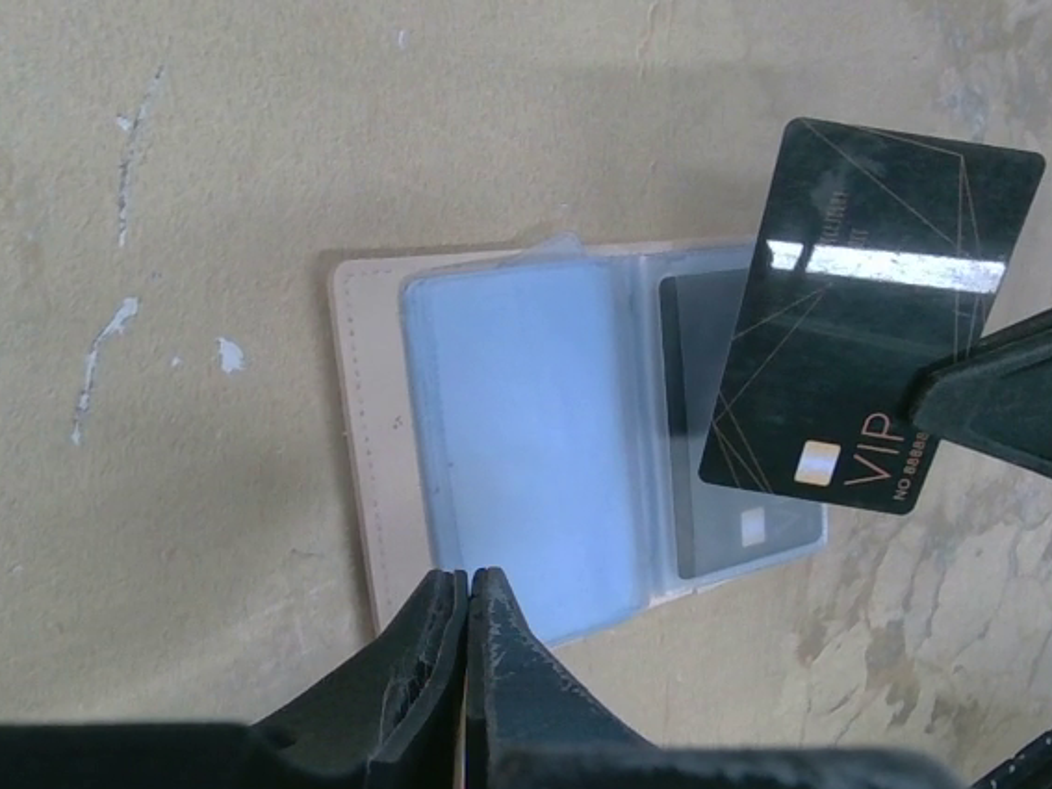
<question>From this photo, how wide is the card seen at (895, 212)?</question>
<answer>0.052 m</answer>
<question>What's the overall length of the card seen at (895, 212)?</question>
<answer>0.082 m</answer>
